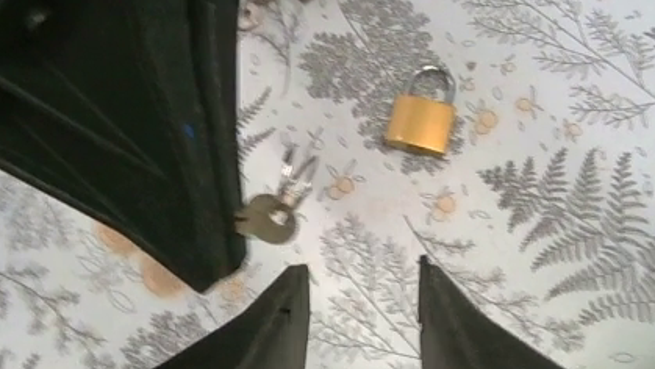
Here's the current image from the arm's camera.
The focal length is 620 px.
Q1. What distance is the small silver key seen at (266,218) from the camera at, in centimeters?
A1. approximately 16.6 cm

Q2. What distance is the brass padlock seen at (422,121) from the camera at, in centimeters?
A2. approximately 36.4 cm

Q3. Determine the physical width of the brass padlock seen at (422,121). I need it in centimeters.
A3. approximately 3.5 cm

